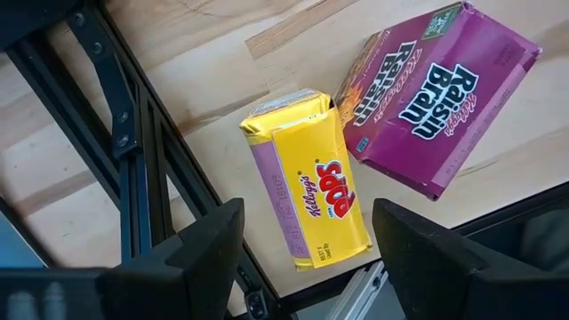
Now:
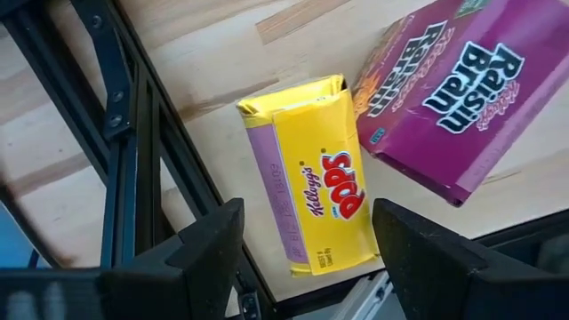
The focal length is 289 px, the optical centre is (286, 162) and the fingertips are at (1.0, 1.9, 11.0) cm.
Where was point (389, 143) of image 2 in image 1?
[373, 151]
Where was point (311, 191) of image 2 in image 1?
[309, 196]
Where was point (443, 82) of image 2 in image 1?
[414, 97]
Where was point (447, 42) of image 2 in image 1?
[416, 62]
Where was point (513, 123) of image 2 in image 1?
[474, 128]
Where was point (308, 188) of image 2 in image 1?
[306, 193]
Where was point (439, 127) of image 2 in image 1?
[414, 135]
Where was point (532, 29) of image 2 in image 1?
[483, 50]
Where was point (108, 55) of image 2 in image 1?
[110, 79]
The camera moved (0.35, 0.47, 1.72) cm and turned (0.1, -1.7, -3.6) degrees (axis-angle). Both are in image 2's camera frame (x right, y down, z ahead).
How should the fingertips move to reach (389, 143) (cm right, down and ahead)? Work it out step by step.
Same point in image 1: (373, 151)
Lens distortion: small
Without the rotation = (373, 151) rotated by (-0.1, 1.7, 3.6) degrees = (383, 157)
Shift in y = 157 - 143 = 14 px
Pixels from centre = 157 - 162 = -5 px
Depth = (focal length * move down - pixels from centre * move ahead) / shift = (289 * 0.47 - (-5) * 1.72) / 14 = (135.83 - (-8.6)) / 14 = 144.43 / 14 = 10.3 cm
Right of the camera = (x - centre x) * depth / focal length = (389 - 286) * 10.3 / 289 = 3.7 cm
Down from the camera = (y - centre y) * depth / focal length = (143 - 162) * 10.3 / 289 = -0.7 cm
From the fingertips = (right, down, depth) - fingertips = (3.7, -0.7, 10.3) - (1.0, 1.9, 11.0) = (2.7, -2.6, -0.7) cm
Is that point where the fingertips would close? no
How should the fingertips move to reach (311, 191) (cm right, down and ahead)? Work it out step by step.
Same point in image 1: (309, 196)
Lens distortion: small
Without the rotation = (309, 196) rotated by (-0.1, 1.7, 3.6) degrees = (315, 198)
Shift in y = 198 - 191 = 7 px, too small to triangulate
Depth ≈ 10.8 cm
Right of the camera = (x - centre x) * depth / focal length = (311 - 286) * 10.8 / 289 = 0.9 cm
Down from the camera = (y - centre y) * depth / focal length = (191 - 162) * 10.8 / 289 = 1.1 cm
From the fingertips = (right, down, depth) - fingertips = (0.9, 1.1, 10.8) - (1.0, 1.9, 11.0) = (-0.1, -0.8, -0.2) cm
Is that point where the fingertips would close? yes
